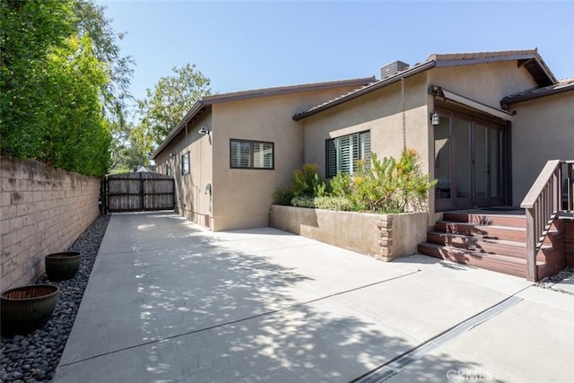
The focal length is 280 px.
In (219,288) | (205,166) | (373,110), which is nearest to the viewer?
(219,288)

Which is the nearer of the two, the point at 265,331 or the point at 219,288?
the point at 265,331

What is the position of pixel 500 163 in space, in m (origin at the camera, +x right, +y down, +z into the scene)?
(6.37, -0.83, 8.48)

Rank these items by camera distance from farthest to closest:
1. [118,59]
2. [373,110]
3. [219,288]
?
1. [118,59]
2. [373,110]
3. [219,288]

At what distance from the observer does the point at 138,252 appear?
6.46 metres

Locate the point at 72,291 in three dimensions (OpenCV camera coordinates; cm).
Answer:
(-308, 144, 407)

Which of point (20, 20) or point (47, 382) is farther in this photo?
point (20, 20)

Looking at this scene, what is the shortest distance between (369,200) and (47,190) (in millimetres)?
6518

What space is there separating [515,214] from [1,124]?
8.84 meters

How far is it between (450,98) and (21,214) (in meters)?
8.36

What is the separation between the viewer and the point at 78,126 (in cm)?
606

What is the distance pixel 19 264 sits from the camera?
12.0 feet

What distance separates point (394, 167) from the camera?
21.0 feet

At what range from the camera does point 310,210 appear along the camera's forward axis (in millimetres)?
8062

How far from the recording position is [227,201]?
30.9 ft

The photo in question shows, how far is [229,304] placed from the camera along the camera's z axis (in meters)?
3.62

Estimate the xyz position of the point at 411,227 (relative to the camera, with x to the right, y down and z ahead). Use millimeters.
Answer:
(2700, 780, 6164)

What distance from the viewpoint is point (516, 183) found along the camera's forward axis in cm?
839

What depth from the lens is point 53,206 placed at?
5.48 metres

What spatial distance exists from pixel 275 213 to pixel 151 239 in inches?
154

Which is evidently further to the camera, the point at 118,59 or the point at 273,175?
the point at 118,59

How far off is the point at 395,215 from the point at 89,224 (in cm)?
1049

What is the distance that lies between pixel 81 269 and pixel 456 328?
19.5ft
